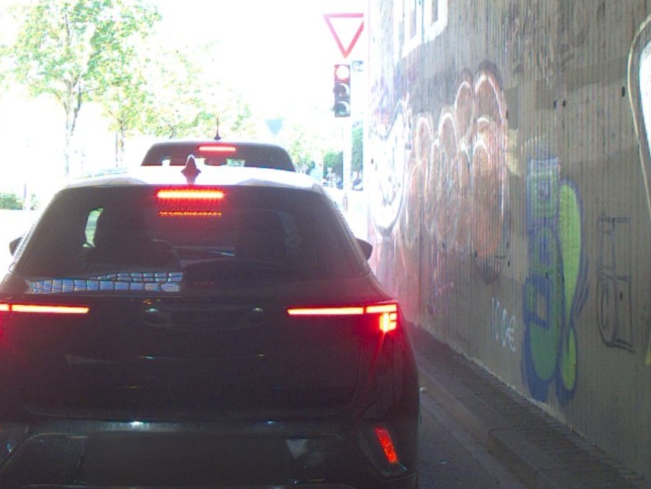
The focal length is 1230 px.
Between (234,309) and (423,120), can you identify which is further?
(423,120)

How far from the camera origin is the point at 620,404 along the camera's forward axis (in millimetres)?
6648

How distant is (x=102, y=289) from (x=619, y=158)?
335 cm

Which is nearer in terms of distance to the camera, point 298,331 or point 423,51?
point 298,331

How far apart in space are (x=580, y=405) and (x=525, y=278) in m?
1.29

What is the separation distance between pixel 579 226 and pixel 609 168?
0.55 metres

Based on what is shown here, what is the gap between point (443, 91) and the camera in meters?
11.1

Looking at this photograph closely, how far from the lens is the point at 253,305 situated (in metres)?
4.42

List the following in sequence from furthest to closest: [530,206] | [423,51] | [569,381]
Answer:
[423,51], [530,206], [569,381]

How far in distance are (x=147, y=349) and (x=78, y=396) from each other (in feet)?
1.02

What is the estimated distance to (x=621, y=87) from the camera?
6523 millimetres

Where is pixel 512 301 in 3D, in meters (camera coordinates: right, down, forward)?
(1.31, 0.38, 8.83)

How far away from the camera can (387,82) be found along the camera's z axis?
14445 mm

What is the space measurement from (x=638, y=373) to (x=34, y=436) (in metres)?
3.24

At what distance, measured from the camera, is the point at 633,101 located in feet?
21.0

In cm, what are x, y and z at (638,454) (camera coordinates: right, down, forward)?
(156, 100, 635)

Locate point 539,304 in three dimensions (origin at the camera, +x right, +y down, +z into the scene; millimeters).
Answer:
(1373, 363, 8091)

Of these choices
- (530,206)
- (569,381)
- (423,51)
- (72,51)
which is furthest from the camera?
(72,51)

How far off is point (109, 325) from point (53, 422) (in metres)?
0.40

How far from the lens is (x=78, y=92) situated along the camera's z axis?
5882 centimetres

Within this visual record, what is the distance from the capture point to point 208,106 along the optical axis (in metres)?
77.5

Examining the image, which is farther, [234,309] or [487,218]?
[487,218]

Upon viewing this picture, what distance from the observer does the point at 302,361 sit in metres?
4.30
